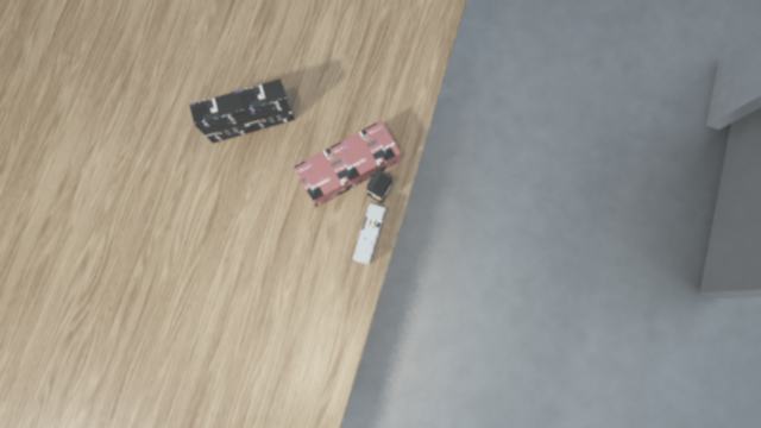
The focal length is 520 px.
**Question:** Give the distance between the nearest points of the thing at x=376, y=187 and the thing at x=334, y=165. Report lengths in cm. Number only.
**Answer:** 0.6

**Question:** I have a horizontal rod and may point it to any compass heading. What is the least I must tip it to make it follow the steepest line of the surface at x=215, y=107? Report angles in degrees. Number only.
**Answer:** 0

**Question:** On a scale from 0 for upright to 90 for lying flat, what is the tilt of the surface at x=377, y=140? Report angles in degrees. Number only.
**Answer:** 90

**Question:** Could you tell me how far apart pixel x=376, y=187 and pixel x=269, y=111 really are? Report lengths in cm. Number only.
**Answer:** 18.7

